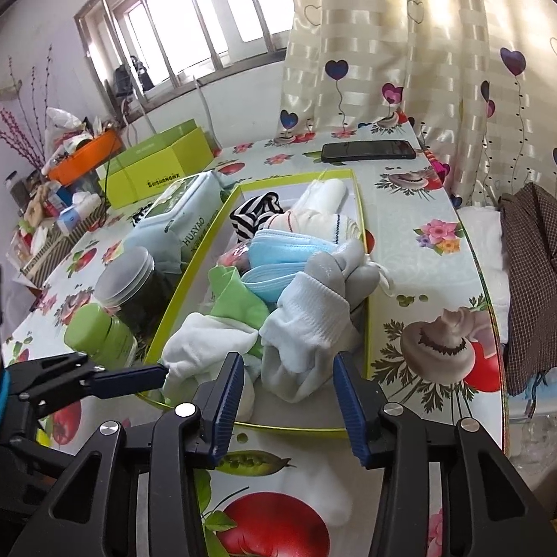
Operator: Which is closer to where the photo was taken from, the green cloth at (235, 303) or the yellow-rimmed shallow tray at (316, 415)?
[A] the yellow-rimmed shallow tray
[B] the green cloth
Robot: A
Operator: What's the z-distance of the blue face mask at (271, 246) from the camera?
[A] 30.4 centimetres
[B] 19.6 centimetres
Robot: B
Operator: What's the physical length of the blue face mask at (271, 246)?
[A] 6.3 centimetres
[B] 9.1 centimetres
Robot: A
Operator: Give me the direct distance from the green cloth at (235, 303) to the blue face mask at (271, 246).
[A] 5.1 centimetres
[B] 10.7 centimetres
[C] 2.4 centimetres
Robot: A
